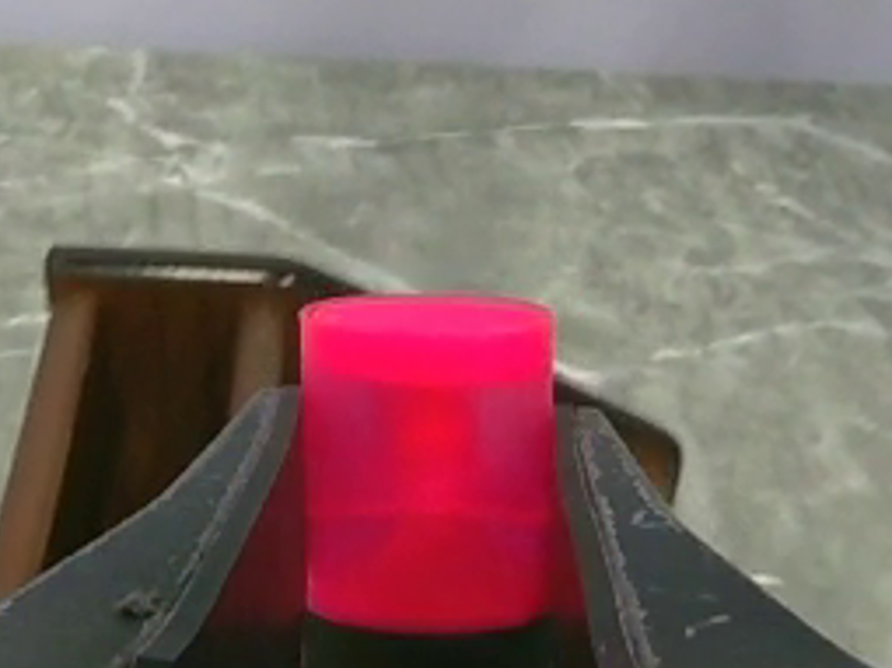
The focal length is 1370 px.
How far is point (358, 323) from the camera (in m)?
0.137
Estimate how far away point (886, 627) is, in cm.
37.6
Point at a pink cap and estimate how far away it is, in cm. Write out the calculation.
Pixel: (425, 393)
Edges: (428, 299), (428, 631)
Apparent span = 631 - 299 = 332 px
Actual span ≈ 3.3 cm
Depth = focal length · actual span / apparent span = 1370 · 3.3 / 332 = 13.6 cm
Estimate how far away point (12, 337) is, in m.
0.427
